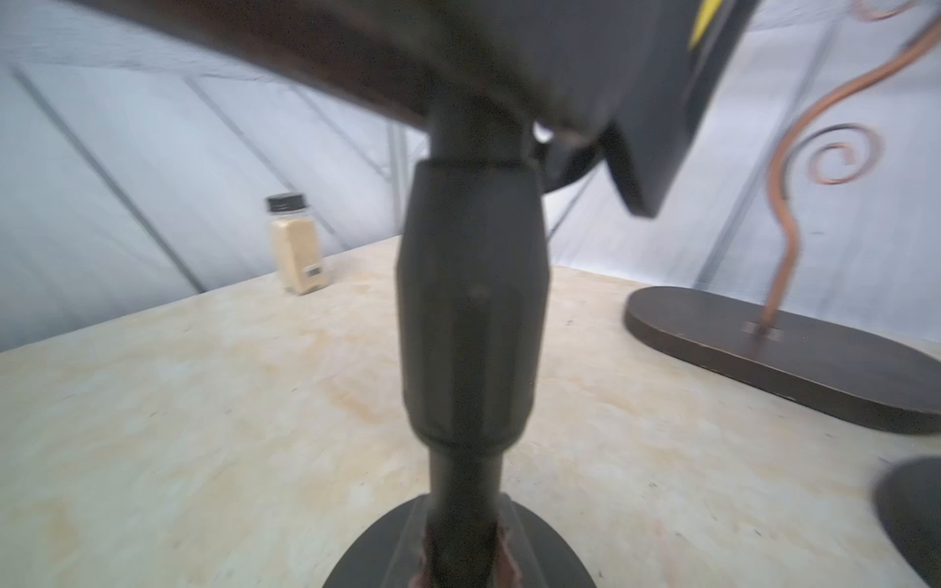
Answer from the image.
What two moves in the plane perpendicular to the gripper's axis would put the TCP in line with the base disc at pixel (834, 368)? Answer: 26.2 cm to the right and 4.9 cm down.
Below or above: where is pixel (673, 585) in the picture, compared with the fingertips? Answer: Below.
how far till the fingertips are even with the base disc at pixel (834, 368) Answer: ~13.3 cm.
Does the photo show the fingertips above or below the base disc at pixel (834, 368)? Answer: Below.
